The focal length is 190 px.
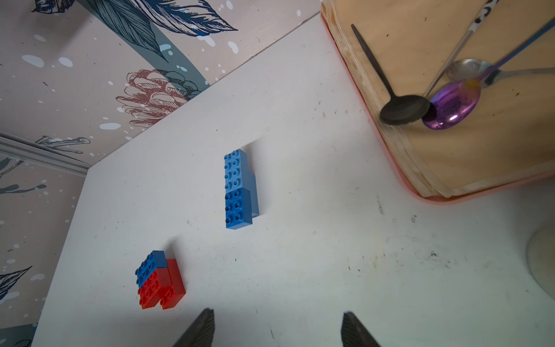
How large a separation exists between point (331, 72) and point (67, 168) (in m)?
0.911

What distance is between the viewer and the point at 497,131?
17.3cm

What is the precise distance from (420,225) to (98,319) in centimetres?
64.2

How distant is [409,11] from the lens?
9.24 inches

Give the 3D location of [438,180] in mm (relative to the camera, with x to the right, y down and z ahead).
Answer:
(156, 7, 190)

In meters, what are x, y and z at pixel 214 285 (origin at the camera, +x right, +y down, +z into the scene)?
(-0.098, 0.160, 0.298)

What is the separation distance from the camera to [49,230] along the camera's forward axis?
62.8cm

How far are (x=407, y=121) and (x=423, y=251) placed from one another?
0.399 ft

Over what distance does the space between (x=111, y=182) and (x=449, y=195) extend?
743 millimetres

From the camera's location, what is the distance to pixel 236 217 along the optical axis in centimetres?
25.7

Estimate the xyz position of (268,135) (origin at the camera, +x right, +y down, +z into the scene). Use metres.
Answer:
(-0.015, -0.055, 0.309)

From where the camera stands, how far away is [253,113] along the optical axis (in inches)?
13.24

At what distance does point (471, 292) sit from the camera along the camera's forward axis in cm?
16.6

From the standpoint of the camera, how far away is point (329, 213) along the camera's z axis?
0.238 meters

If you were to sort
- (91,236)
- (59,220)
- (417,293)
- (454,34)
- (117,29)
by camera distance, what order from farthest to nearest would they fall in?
(59,220) > (91,236) > (117,29) > (454,34) > (417,293)

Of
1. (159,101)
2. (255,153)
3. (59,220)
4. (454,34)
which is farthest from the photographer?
(59,220)

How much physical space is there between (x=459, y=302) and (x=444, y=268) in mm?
25

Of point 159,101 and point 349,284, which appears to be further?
point 159,101

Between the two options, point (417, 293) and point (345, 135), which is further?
point (345, 135)

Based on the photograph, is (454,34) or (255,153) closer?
(454,34)

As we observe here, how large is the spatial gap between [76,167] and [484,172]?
3.339ft

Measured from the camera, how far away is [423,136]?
20.4cm

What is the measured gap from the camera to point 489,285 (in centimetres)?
16.2
